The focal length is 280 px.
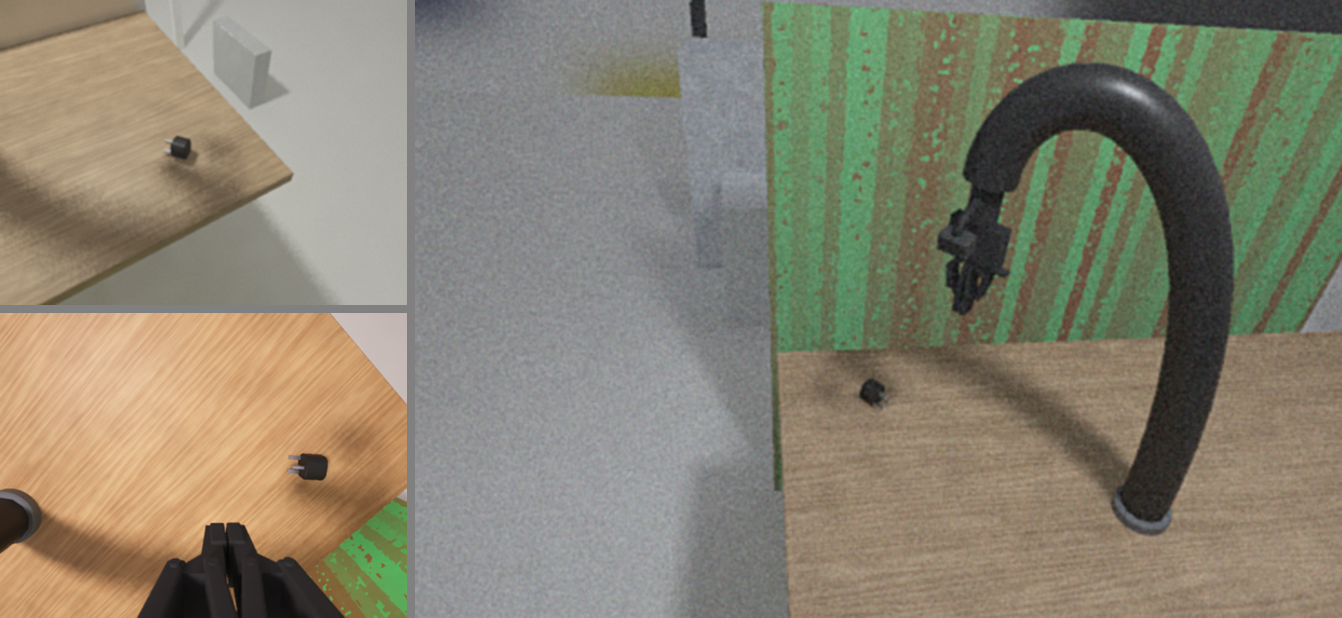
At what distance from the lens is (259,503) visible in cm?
46.2

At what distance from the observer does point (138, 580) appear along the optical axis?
19.44 inches

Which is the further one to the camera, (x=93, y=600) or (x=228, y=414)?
(x=93, y=600)

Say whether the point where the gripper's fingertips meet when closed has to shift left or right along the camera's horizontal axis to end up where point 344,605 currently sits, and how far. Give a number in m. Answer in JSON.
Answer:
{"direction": "right", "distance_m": 0.392}

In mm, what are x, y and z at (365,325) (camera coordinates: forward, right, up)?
(1201, 696, 604)

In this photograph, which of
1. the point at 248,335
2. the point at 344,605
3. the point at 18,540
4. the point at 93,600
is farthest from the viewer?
the point at 344,605

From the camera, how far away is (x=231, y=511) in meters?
0.465

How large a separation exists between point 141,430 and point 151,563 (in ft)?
0.753

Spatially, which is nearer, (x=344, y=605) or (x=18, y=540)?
(x=18, y=540)

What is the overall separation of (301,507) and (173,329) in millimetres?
342

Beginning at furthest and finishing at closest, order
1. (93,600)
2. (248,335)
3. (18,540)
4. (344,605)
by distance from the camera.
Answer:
1. (344,605)
2. (93,600)
3. (18,540)
4. (248,335)

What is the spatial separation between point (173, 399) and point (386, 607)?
742 mm

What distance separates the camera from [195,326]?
39.7cm

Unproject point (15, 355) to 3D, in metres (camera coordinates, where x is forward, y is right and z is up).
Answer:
(0.403, -0.272, 0.159)

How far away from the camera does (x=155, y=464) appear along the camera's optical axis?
444 mm

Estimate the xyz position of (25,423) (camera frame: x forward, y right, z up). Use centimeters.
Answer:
(42.6, -27.1, 6.4)

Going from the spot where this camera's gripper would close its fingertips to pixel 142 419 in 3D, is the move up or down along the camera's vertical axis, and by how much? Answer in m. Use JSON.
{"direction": "up", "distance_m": 0.112}

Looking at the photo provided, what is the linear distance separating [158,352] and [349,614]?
0.824 metres

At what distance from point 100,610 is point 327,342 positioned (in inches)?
22.94

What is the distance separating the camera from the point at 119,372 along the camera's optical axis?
1.347 feet

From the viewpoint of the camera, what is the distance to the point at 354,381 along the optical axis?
1.371ft

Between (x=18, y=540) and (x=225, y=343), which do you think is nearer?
(x=225, y=343)

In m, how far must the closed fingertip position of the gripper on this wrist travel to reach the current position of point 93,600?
0.457

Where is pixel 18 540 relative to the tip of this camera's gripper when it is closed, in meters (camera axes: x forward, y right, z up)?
(0.301, -0.311, -0.079)

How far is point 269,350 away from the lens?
0.406 meters

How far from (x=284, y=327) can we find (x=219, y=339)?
0.306 ft

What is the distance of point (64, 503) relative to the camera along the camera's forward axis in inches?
18.02
